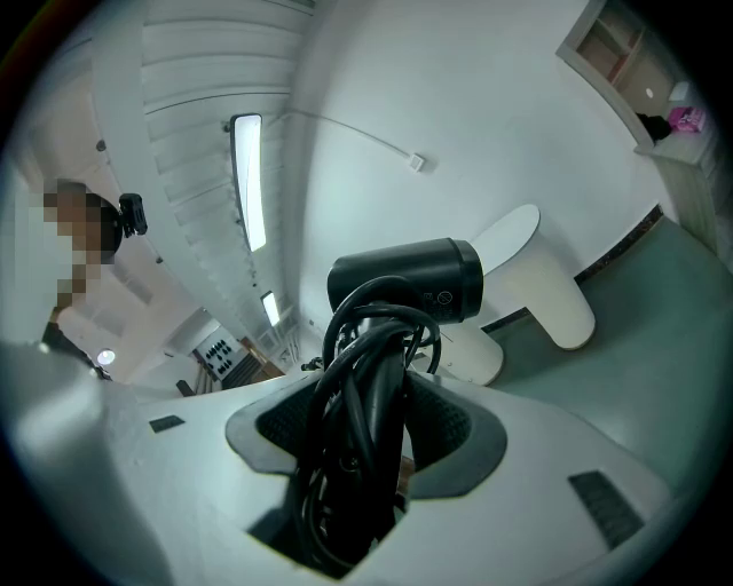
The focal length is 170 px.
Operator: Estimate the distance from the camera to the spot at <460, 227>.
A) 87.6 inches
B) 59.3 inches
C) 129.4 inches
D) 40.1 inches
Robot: D
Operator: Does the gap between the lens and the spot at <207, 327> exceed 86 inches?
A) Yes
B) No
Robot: A
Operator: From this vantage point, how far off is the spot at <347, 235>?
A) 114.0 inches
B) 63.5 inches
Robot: B
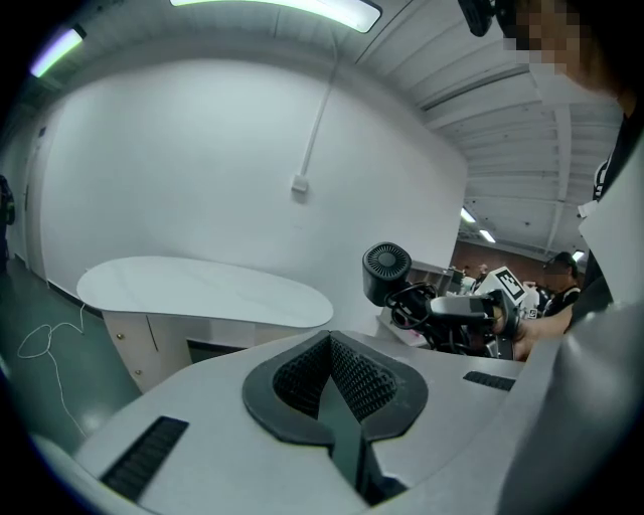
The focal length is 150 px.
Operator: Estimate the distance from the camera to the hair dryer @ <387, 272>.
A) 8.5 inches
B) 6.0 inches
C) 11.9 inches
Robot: A
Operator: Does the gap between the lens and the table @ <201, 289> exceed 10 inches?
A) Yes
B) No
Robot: A
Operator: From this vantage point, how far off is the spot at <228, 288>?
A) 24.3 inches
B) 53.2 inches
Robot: A
